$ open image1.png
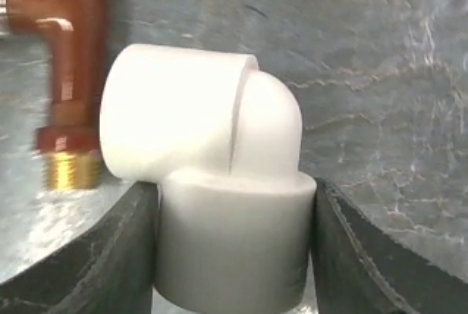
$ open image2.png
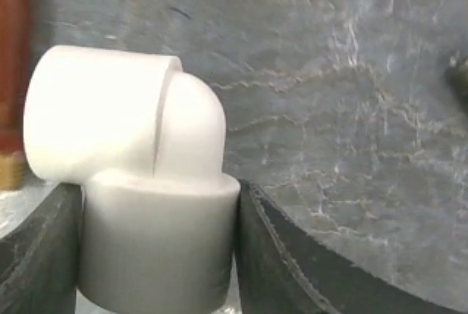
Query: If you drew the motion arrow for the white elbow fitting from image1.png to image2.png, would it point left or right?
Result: left
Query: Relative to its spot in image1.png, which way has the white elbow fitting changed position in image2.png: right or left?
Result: left
